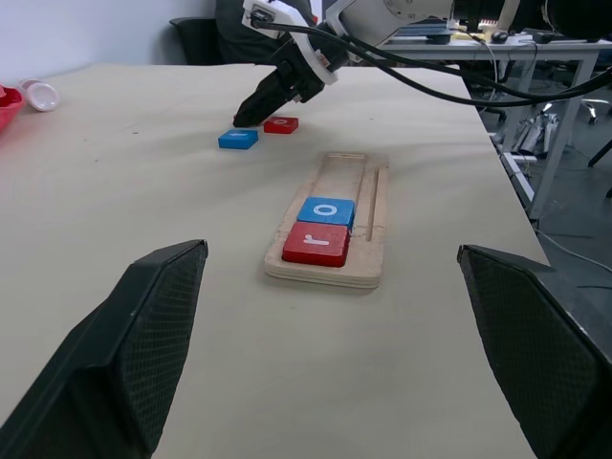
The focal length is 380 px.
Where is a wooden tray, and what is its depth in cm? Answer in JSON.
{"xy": [345, 176], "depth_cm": 28.2}
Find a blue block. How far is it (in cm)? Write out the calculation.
Location: (328, 210)
Opposite edges: (302, 207), (354, 214)
Apparent size = sqrt((354 - 302)**2 + (214 - 207)**2) = 52 px
True size ~ 3.1 cm
Depth = focal length * true size / apparent size = 380 * 3.1 / 52 = 22.7 cm
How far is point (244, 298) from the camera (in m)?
0.183
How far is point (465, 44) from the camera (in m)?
1.220
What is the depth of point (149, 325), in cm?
6.5
